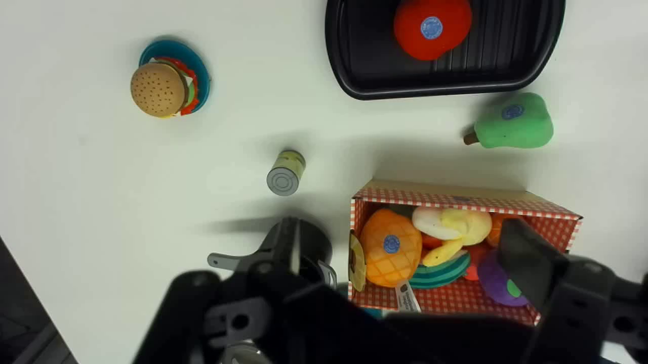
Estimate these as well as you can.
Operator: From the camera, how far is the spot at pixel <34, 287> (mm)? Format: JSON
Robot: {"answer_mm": 724}
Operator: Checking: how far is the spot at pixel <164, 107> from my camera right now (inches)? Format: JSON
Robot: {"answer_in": 17.2}
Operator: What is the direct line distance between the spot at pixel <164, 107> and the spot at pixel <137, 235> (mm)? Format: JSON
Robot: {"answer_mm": 297}
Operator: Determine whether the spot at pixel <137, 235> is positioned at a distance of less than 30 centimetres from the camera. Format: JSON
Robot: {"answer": false}
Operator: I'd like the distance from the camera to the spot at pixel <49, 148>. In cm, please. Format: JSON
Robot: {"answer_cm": 57.1}
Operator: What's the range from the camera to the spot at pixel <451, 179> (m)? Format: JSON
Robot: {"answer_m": 0.528}
